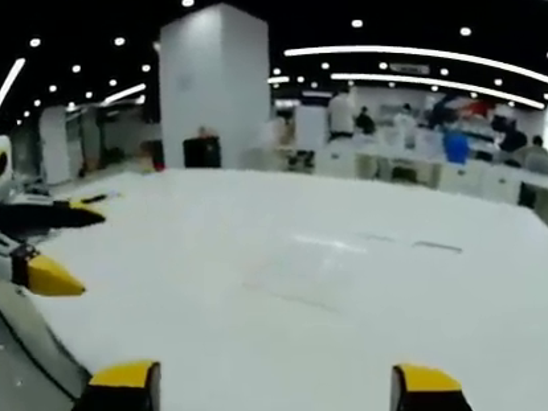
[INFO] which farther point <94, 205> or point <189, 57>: Point <189, 57>
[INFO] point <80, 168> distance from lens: 16.3 feet
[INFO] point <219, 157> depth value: 8.9 feet
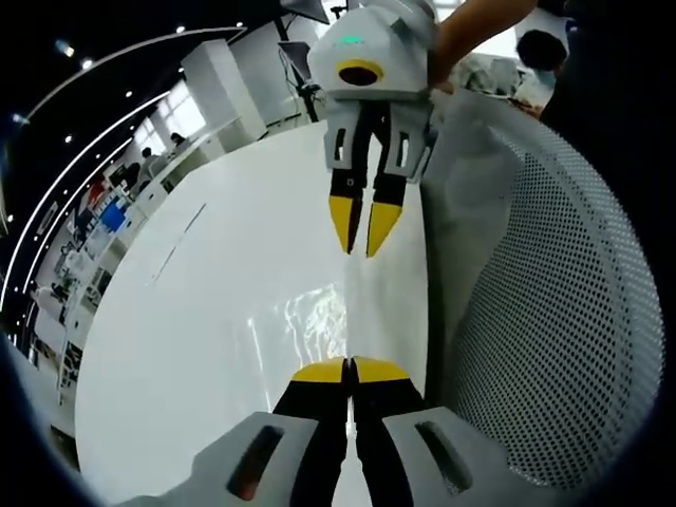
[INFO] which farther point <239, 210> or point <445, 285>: Point <239, 210>
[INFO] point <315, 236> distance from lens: 1.1 feet
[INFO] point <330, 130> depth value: 0.5 feet
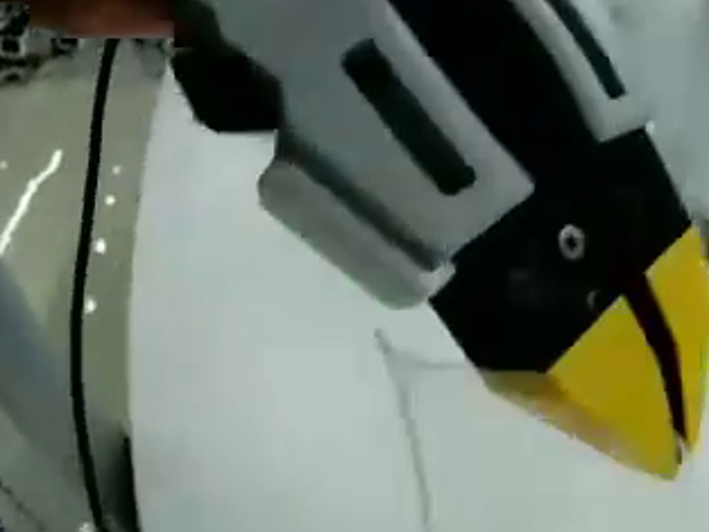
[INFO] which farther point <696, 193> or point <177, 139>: Point <696, 193>
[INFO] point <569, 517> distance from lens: 0.8 feet
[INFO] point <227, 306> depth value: 1.2 feet
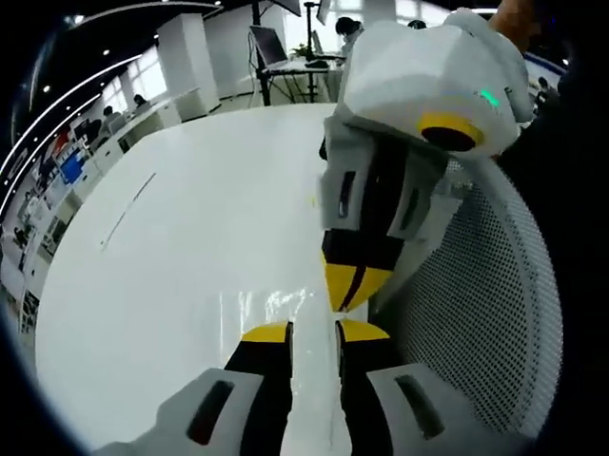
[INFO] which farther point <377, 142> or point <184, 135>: Point <184, 135>
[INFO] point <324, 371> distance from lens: 0.6 feet
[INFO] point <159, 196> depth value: 1.3 feet
